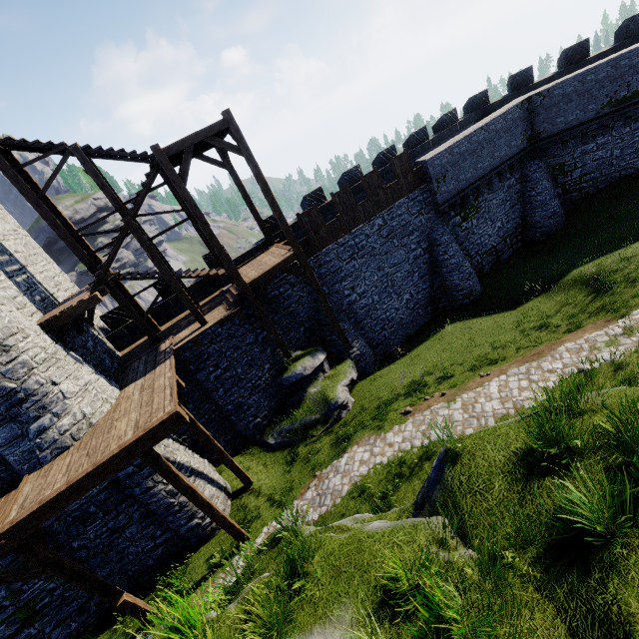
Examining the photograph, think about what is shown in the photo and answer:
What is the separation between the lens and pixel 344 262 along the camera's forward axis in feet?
56.6

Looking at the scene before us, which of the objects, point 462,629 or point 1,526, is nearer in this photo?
point 462,629

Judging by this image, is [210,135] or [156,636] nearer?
[156,636]

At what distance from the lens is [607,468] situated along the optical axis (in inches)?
177

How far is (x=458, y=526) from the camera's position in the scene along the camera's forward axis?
4.80 m

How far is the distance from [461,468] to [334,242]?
13.1 m

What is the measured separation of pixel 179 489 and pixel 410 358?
12.6 metres

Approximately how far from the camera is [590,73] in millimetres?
17547

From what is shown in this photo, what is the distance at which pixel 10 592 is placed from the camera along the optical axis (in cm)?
1045

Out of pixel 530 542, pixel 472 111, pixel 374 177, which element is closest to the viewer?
pixel 530 542

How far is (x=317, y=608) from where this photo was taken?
450 centimetres

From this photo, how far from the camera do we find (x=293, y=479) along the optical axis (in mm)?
13391

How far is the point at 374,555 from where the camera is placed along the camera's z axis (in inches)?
192

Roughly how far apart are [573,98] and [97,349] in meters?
28.3

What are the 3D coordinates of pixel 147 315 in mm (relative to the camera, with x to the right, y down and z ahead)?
(-7909, -206, 14672)

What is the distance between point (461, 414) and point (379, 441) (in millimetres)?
3111

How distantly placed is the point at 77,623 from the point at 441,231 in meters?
23.7

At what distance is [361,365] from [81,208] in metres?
90.3

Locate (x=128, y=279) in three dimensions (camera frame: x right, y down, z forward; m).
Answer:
(-8.41, -1.78, 14.05)

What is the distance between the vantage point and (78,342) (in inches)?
508

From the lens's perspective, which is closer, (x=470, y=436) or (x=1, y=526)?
(x=470, y=436)

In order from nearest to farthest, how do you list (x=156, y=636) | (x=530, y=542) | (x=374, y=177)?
(x=530, y=542) < (x=156, y=636) < (x=374, y=177)

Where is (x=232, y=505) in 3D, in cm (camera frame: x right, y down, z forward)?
(-351, 749, 1284)
